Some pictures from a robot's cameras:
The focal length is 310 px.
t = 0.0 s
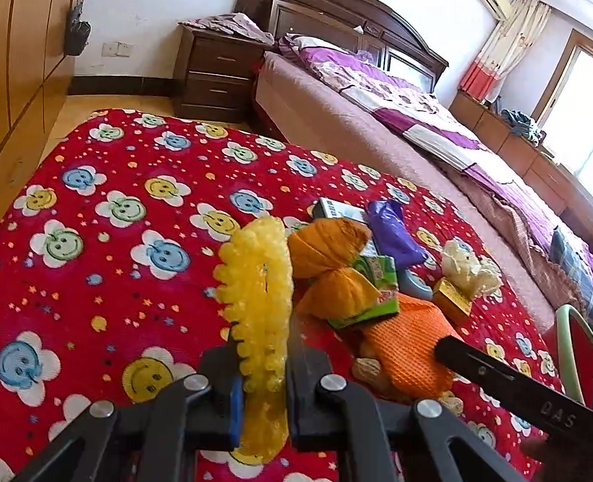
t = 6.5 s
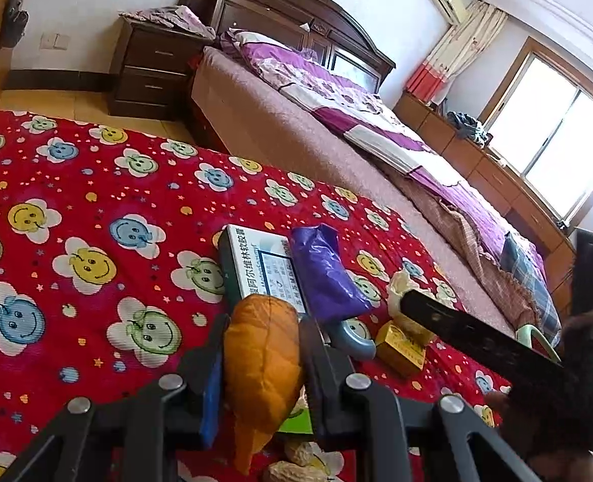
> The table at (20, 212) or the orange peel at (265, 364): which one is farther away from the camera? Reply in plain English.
As for the table at (20, 212) and the orange peel at (265, 364), the farther away is the table.
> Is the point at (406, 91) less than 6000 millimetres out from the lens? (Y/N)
Y
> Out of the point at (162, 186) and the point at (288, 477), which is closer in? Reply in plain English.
Of the point at (162, 186) and the point at (288, 477), the shallower in depth is the point at (288, 477).
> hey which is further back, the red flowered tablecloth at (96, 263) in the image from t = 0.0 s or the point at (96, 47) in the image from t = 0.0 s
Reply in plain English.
Of the red flowered tablecloth at (96, 263) in the image from t = 0.0 s and the point at (96, 47) in the image from t = 0.0 s, the one farther from the camera is the point at (96, 47) in the image from t = 0.0 s.
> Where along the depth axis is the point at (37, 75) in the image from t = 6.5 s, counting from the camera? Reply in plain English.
The camera sees the point at (37, 75) in the image from t = 6.5 s at a depth of 1080 millimetres.
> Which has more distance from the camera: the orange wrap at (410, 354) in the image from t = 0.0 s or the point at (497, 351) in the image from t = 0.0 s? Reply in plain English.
Comparing the point at (497, 351) in the image from t = 0.0 s with the orange wrap at (410, 354) in the image from t = 0.0 s, the object at greater depth is the point at (497, 351) in the image from t = 0.0 s.
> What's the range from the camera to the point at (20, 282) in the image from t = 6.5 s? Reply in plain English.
The distance from the camera to the point at (20, 282) in the image from t = 6.5 s comes out to 115 millimetres.
